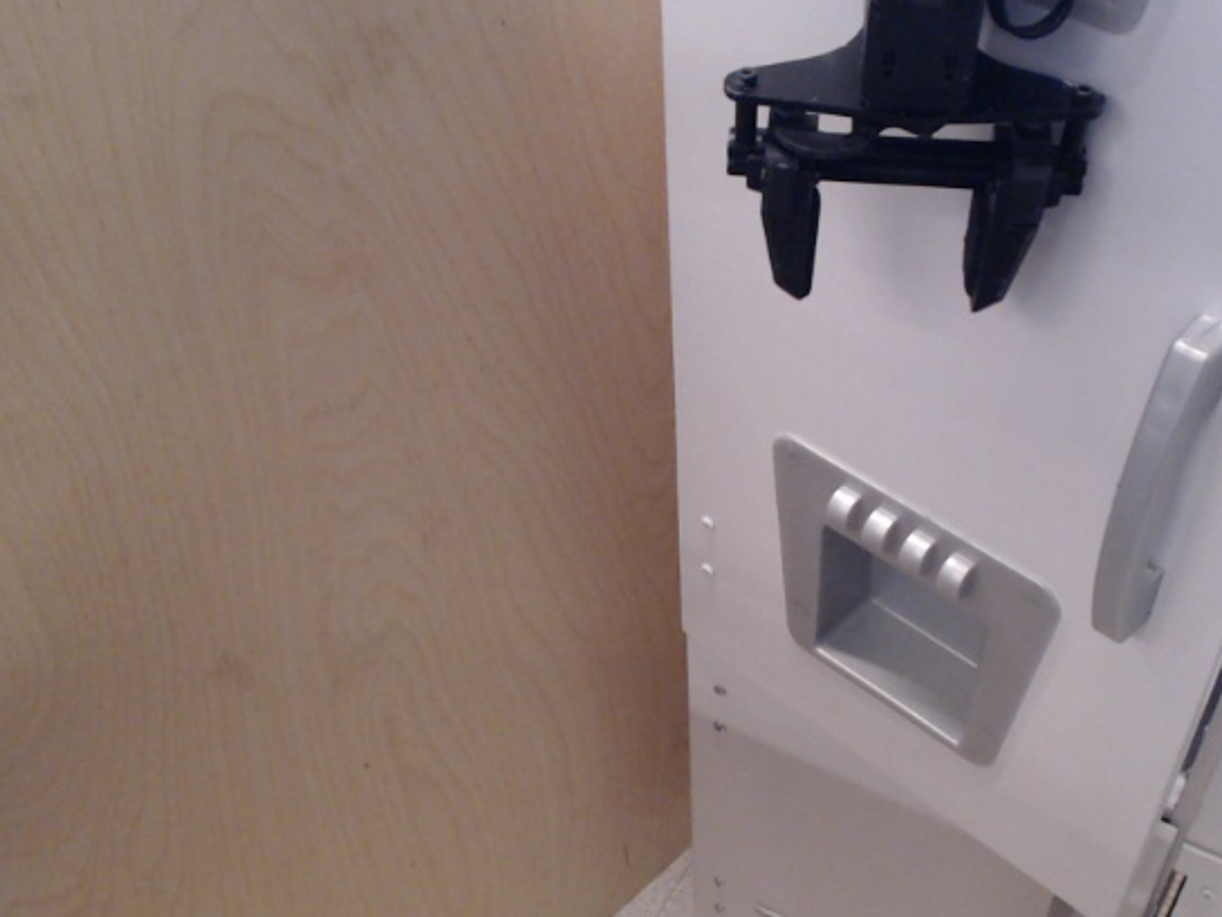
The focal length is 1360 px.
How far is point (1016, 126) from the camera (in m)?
0.384
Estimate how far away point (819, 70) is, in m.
0.384
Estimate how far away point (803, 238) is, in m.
0.401
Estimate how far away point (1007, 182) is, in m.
0.379
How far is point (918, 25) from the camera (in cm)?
35.0
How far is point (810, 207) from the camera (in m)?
0.392
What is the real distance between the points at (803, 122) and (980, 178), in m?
0.053
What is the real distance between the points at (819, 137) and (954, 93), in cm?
4.5
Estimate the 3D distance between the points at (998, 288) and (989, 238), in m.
0.019
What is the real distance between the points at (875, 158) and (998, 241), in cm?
4.3
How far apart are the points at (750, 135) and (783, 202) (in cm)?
2.1
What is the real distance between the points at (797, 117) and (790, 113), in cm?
0.3
